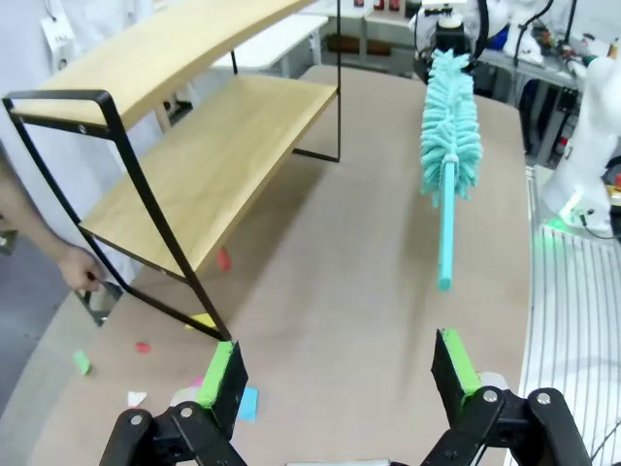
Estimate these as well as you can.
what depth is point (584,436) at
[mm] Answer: Roughly 428 millimetres.
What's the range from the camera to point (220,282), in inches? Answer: Roughly 20.3 inches.
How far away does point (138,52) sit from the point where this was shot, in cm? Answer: Roughly 26.8 centimetres.
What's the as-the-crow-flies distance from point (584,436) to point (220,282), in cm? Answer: Roughly 70.5 centimetres.
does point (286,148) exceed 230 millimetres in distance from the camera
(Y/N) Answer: Y.
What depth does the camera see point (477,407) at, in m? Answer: Roughly 0.086 metres.
